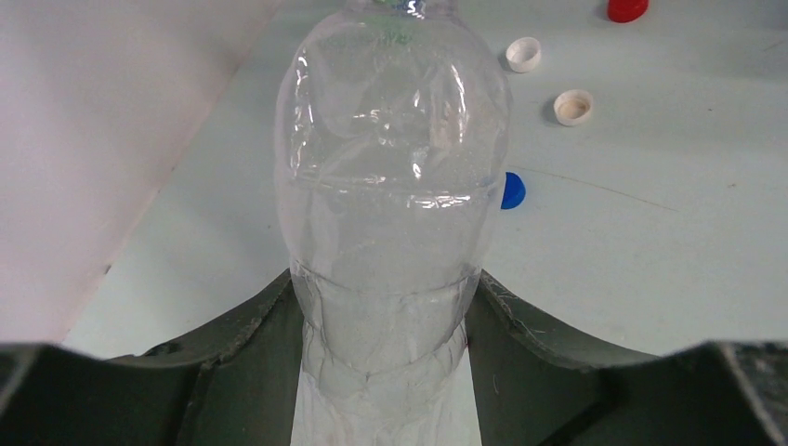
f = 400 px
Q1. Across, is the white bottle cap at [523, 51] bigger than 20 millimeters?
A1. yes

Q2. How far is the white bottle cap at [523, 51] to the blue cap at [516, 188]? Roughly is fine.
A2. about 15 centimeters

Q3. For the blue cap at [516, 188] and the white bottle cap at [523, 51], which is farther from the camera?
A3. the white bottle cap

